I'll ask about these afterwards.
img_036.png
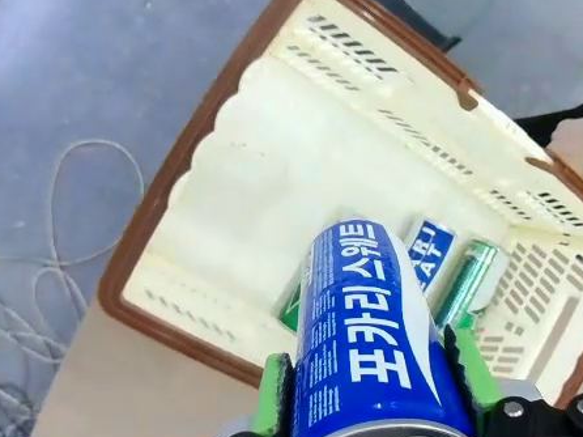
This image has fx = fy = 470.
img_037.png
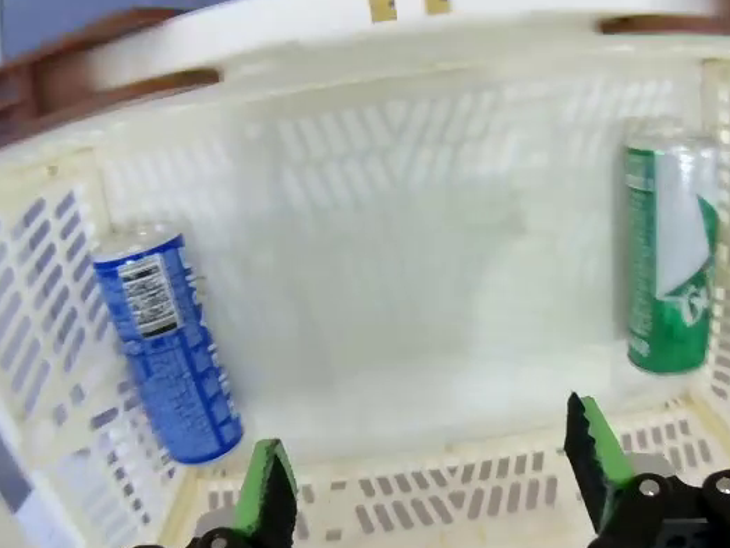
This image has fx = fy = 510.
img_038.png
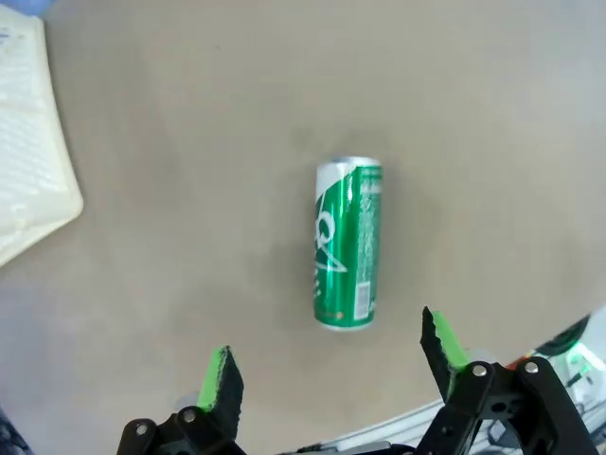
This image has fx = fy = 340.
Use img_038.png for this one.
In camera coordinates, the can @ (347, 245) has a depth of 23 cm.
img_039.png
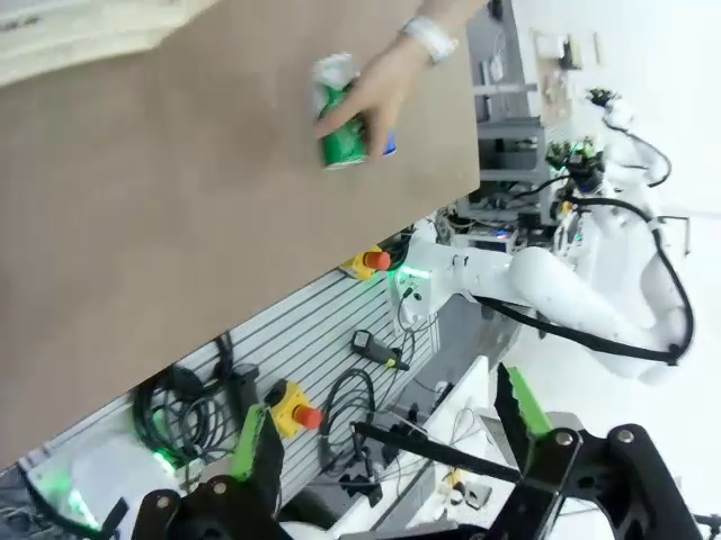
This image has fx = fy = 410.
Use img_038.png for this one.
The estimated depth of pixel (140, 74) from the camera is 23 cm.
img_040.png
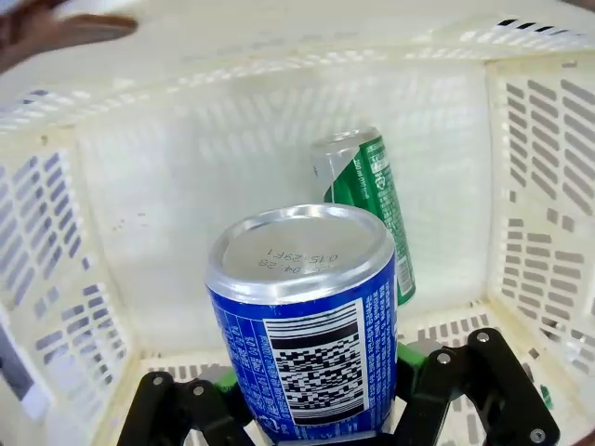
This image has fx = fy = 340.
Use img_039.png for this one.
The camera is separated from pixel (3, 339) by 24 cm.
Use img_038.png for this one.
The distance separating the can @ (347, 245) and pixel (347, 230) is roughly 1 cm.
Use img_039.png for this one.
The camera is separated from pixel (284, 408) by 66 cm.
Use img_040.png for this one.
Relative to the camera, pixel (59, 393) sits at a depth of 18 cm.
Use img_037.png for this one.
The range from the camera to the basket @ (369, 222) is 27 cm.
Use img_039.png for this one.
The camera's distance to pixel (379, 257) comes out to 78 cm.
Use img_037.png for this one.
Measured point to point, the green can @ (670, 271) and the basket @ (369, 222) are 17 cm apart.
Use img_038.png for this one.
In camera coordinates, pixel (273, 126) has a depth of 25 cm.
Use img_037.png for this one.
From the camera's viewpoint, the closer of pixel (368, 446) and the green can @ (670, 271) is the green can @ (670, 271).
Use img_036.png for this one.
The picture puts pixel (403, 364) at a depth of 12 cm.
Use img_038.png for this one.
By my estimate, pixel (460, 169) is 28 cm from the camera.
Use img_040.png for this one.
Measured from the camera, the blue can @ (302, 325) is 8 cm away.
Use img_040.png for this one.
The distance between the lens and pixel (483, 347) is 10 cm.
